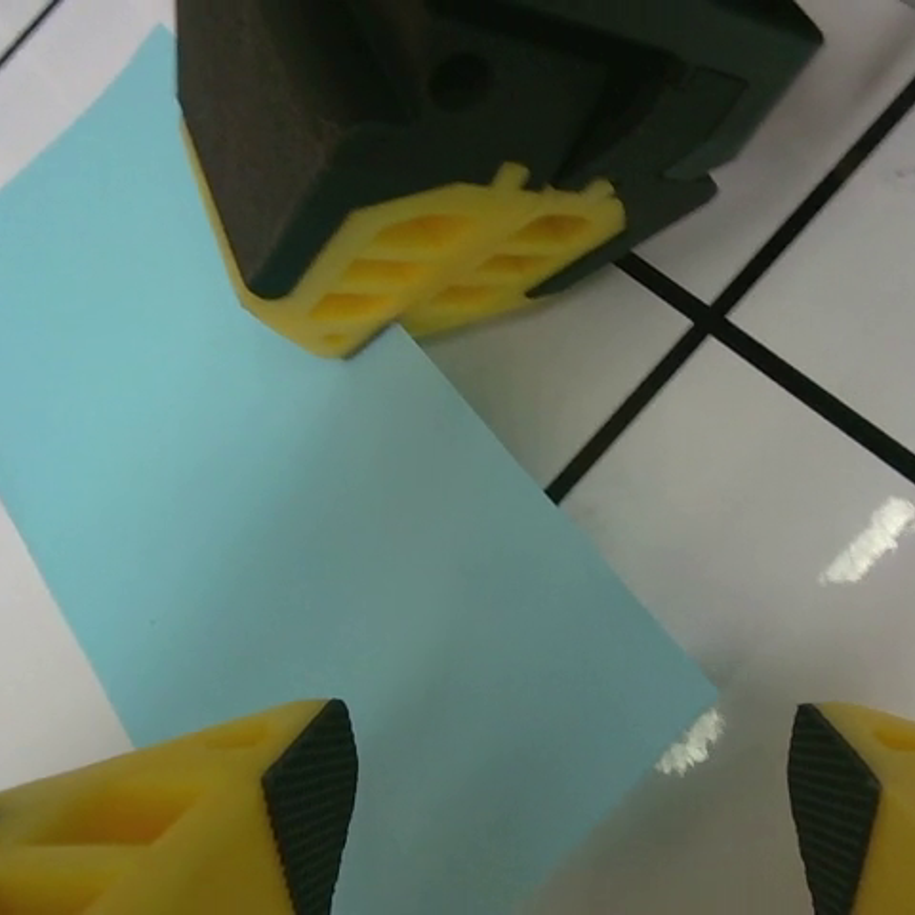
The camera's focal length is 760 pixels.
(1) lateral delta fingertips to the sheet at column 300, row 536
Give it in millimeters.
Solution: 51 mm to the left, roughly.
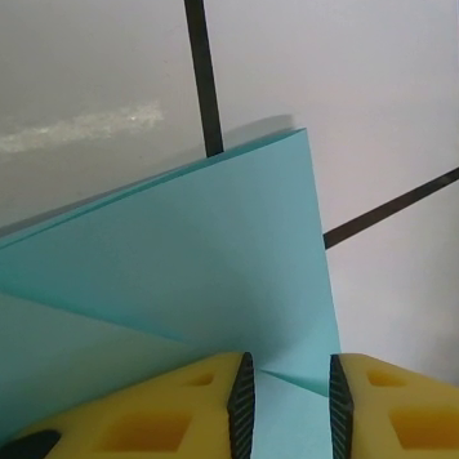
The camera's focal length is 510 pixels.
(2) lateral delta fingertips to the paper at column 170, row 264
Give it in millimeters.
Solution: 20 mm to the left, roughly.
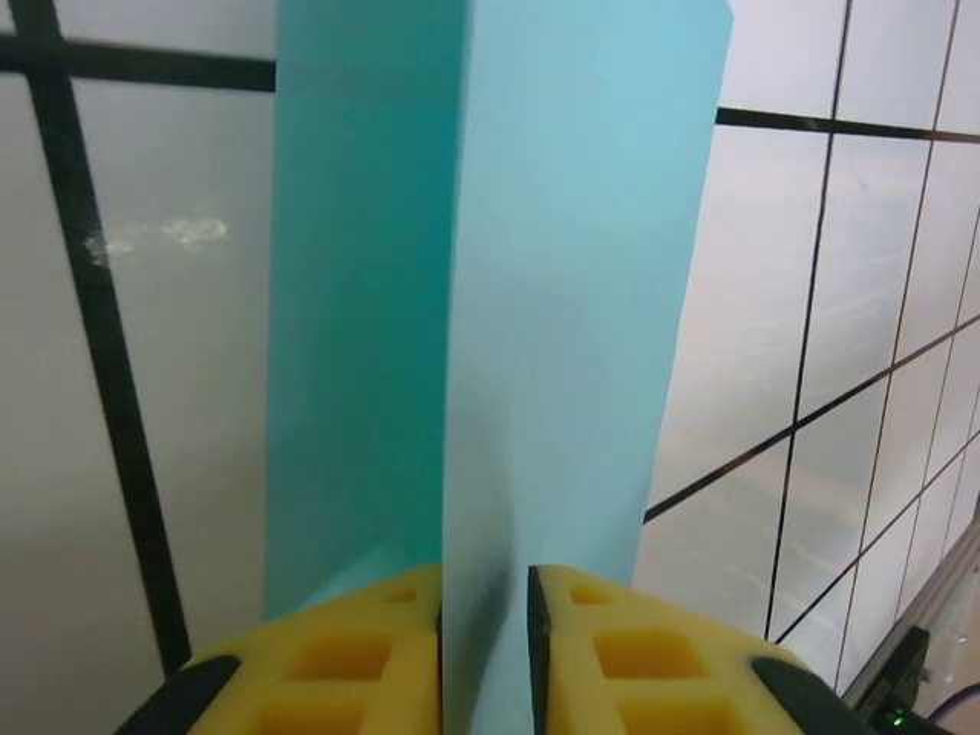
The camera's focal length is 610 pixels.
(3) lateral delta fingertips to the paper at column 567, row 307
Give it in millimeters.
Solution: 12 mm to the right, roughly.
